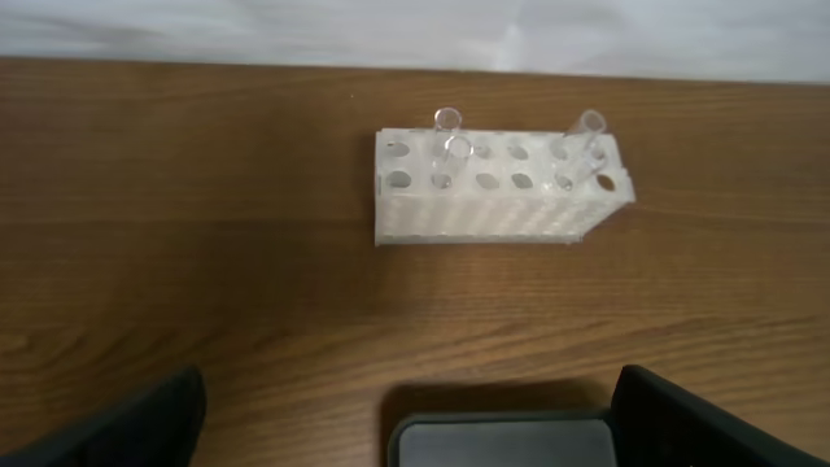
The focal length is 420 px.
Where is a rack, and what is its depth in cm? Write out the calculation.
Pixel: (499, 196)
Edges: (374, 176), (627, 174)
Span in the image = sqrt((627 - 374)**2 + (176 - 174)**2) = 253 px
Real span ~ 18.1 cm
Distance from the camera = focal length * real span / span in the image = 420 * 18.1 / 253 = 30.0 cm
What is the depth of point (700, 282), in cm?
37.0
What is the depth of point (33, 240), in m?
0.335
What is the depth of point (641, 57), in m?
0.428
